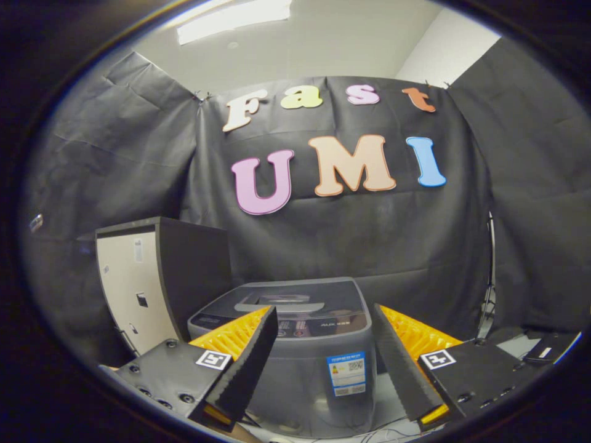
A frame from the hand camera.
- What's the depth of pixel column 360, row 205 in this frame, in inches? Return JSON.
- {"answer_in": 29}
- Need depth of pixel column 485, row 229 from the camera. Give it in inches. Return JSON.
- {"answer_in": 24}
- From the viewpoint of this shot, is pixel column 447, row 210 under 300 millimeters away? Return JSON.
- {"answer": false}
